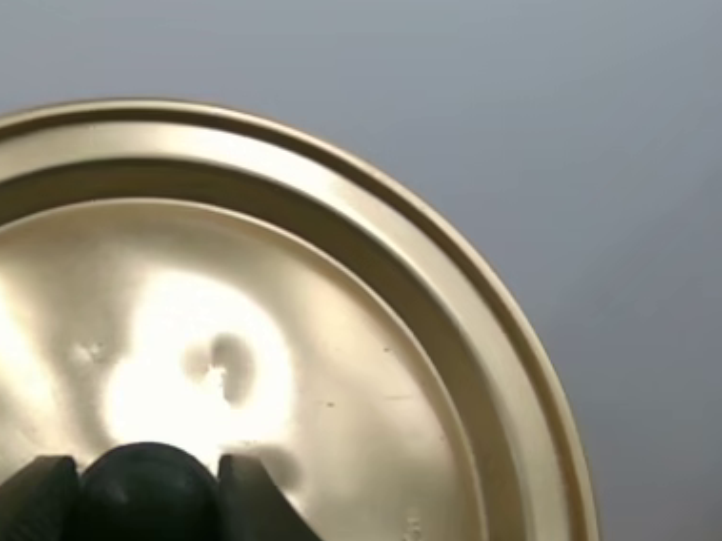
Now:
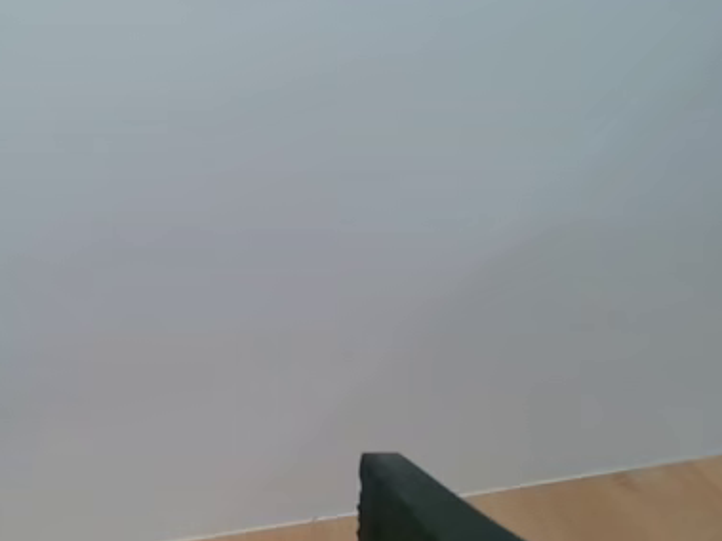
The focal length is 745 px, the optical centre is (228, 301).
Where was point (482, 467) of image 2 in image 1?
out of view
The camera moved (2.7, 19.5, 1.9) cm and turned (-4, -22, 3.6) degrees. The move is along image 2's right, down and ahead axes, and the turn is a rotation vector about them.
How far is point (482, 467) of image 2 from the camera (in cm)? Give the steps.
Same point in image 1: out of view, so can't triangulate
Estimated depth ≈ 51.0 cm
